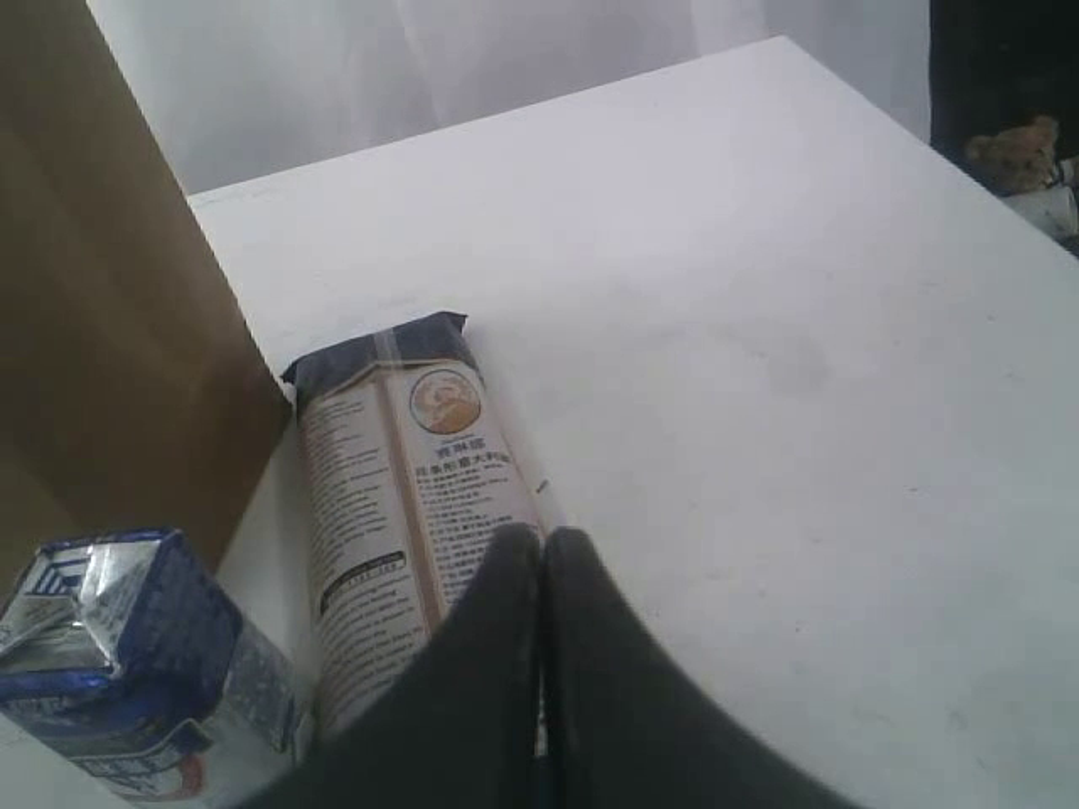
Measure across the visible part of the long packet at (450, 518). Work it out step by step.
Physical span ≈ 8.9 cm
Opposite edges: (312, 530), (536, 511)
Span in pixels = √((536 - 312)² + (530 - 511)²) = 225 px
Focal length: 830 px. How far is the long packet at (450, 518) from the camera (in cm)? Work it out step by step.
Depth = focal length × physical span / span in pixels = 830 × 8.9 / 225 = 32.8 cm
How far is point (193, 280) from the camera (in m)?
0.348
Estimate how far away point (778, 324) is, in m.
0.396
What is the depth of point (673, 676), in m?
0.080
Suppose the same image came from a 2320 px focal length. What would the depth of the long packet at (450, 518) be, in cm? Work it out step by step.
Depth = focal length × physical span / span in pixels = 2320 × 8.9 / 225 = 91.8 cm
